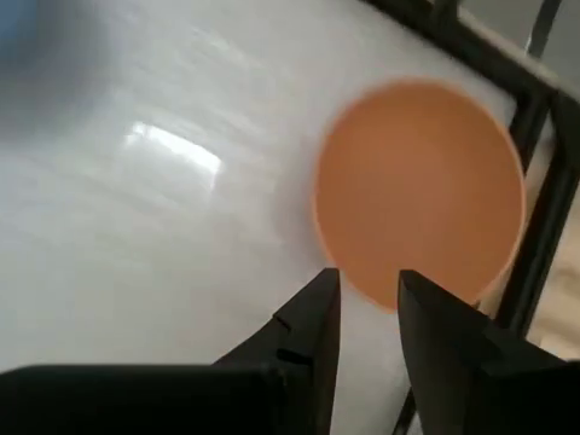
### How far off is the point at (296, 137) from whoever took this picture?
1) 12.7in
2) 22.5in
1

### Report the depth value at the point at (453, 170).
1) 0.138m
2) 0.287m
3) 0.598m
2

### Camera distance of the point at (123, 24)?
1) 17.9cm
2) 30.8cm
2

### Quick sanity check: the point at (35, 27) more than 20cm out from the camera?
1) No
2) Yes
2

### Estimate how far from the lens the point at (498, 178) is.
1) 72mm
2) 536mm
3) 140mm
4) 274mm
4

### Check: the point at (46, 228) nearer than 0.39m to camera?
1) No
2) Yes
2

